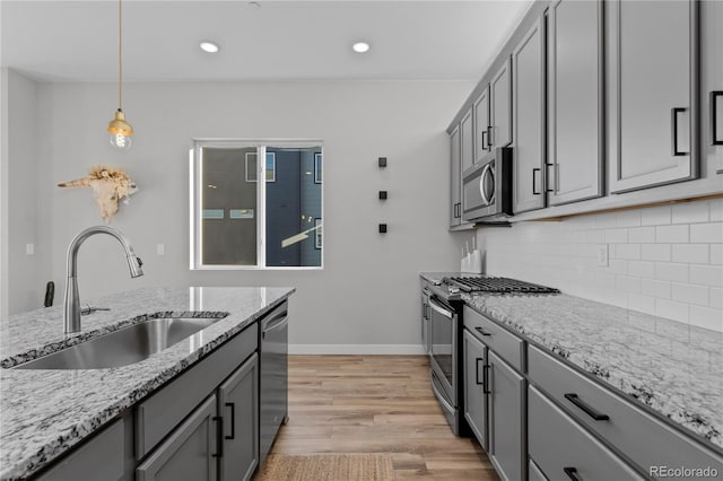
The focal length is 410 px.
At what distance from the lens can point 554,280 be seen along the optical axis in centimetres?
256

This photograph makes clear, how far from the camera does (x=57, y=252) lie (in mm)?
4395

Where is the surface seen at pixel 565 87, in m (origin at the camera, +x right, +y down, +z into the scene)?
(0.92, -0.69, 1.83)

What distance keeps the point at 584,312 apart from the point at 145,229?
13.9 feet

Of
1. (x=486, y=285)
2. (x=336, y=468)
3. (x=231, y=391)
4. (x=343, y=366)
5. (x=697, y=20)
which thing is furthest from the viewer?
(x=343, y=366)

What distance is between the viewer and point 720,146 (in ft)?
3.49

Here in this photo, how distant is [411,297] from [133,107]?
361cm

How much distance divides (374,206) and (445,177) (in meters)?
0.81

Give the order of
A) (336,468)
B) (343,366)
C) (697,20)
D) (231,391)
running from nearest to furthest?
(697,20), (231,391), (336,468), (343,366)

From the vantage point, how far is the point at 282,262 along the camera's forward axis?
4512 millimetres

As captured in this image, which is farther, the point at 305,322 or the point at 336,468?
the point at 305,322

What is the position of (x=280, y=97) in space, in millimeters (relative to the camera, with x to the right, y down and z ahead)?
(-864, -1529, 4348)

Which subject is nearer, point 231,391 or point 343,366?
point 231,391

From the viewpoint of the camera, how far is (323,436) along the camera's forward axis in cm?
252

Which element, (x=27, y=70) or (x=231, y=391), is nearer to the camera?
(x=231, y=391)

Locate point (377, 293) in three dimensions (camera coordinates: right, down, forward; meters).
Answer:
(0.17, 0.56, 4.33)

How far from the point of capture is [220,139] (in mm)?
4387

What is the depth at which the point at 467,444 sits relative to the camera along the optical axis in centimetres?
242

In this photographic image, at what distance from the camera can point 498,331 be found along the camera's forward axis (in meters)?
1.83

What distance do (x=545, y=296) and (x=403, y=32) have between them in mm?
2434

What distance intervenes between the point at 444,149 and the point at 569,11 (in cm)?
254

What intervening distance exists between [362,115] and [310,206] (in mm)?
1124

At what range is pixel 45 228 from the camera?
4.39 m
